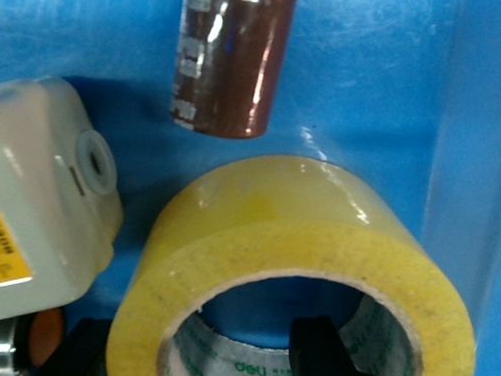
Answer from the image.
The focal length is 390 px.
Do we move right or left to line up with the tape at x=268, y=217?
1. right 2. left
Answer: 1
How far to the side of the end effector does the blue tray at x=412, y=86 lie?
1. right: 71 millimetres 2. left: 71 millimetres
Answer: 1
left or right to line up w/ the dark cylinder at x=238, y=6?
1. right 2. left
Answer: 1
Please report the up or down distance, in the wrist camera image, between the gripper's pointing line and the dark cylinder at x=238, y=6.
1. down: 113 millimetres 2. up: 113 millimetres
Answer: 2
how far away is the dark cylinder at x=238, y=6 from the camera in this shot
1. 20 millimetres 2. 43 millimetres 3. 94 millimetres
Answer: 3
